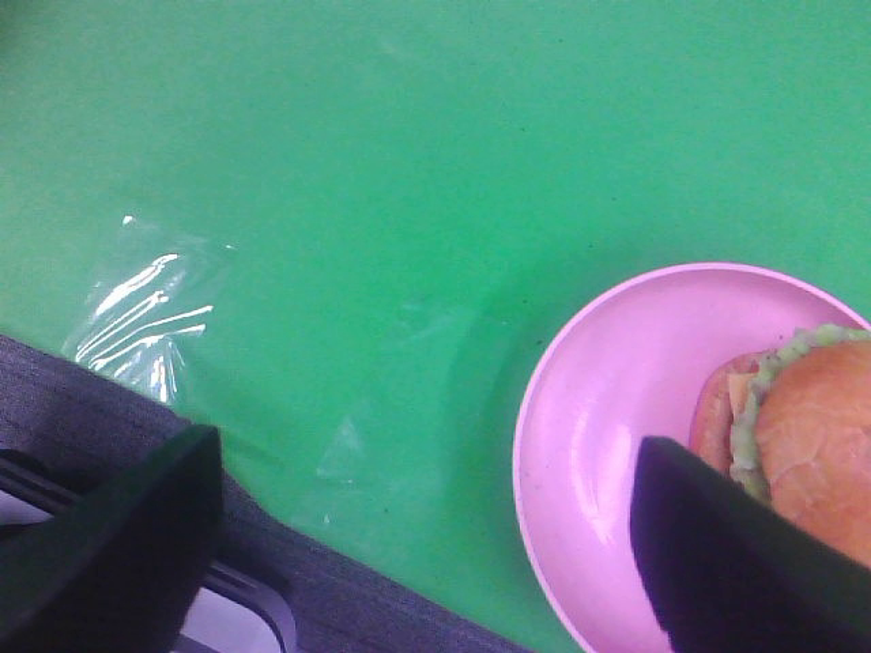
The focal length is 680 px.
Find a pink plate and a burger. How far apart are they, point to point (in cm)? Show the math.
Pink plate: pixel (621, 374), depth ~ 34.4 cm
Burger: pixel (781, 421), depth ~ 26.9 cm
Difference across the image ~ 4.3 cm
Depth difference = 34.4 - 26.9 = 7.5 cm
Total distance = sqrt(difference across the image**2 + depth difference**2) = sqrt(4.3**2 + 7.5**2) = 8.6 cm
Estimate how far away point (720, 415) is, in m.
0.309
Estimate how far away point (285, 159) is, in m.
0.356
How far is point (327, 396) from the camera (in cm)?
33.5
